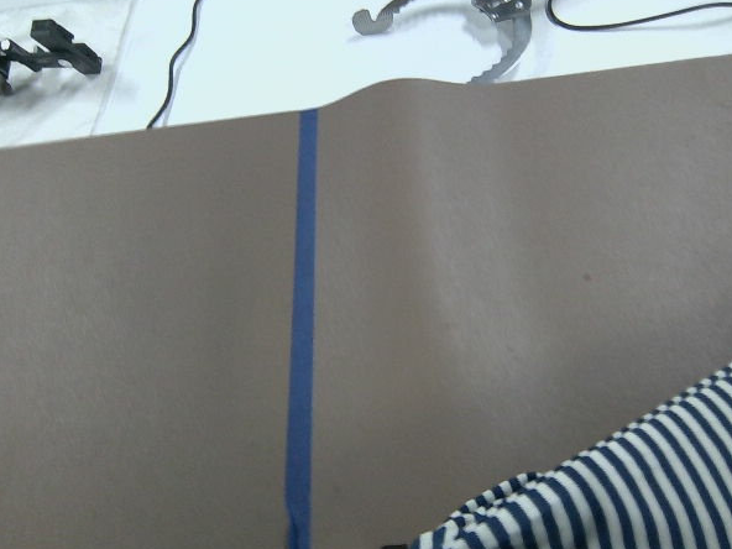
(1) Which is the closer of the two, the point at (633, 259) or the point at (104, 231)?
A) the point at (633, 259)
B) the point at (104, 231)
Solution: A
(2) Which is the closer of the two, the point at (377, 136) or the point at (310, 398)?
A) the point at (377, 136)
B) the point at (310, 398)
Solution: B
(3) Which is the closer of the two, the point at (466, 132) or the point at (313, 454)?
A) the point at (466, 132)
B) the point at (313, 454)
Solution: B
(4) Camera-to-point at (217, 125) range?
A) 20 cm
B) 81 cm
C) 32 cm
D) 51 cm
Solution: C
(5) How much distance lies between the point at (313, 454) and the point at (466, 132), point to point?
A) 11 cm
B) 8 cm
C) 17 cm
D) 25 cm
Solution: C
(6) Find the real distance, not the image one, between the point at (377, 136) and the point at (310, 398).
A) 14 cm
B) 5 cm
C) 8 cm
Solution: A
